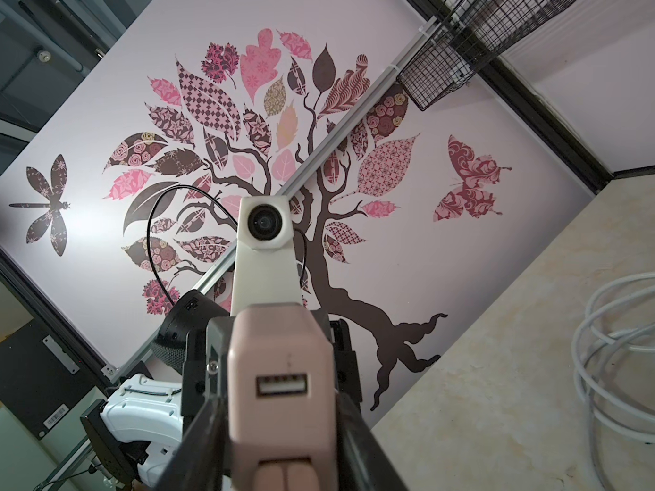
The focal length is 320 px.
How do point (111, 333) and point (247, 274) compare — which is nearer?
point (247, 274)

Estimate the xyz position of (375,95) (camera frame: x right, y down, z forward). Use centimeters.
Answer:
(9.7, -29.8, 68.2)

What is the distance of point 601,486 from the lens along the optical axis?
14.48 inches

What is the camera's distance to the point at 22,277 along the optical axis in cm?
62.2

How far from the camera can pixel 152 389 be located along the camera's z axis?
38.9cm

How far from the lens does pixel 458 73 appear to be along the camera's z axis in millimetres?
555

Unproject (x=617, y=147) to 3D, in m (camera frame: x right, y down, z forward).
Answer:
(0.535, -0.175, 0.689)

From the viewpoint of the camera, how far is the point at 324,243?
0.712 m

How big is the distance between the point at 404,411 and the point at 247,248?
1.841 feet

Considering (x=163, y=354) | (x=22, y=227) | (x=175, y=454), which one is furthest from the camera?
(x=22, y=227)

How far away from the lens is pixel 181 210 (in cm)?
66.7

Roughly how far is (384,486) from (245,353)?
0.122ft

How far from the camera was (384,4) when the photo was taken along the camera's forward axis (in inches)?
27.30

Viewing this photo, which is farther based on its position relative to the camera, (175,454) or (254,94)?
(254,94)

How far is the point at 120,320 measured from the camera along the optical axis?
66.4 cm

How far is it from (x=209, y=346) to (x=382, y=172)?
24.32 inches

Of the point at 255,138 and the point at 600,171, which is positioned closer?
the point at 255,138

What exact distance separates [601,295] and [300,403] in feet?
1.943

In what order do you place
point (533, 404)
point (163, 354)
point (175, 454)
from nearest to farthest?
point (175, 454), point (163, 354), point (533, 404)

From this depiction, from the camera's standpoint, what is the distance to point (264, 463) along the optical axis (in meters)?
0.076

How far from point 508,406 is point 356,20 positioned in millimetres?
716

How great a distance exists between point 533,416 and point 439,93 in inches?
21.40

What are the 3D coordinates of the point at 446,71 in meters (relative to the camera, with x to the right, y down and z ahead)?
(0.238, -0.339, 0.690)
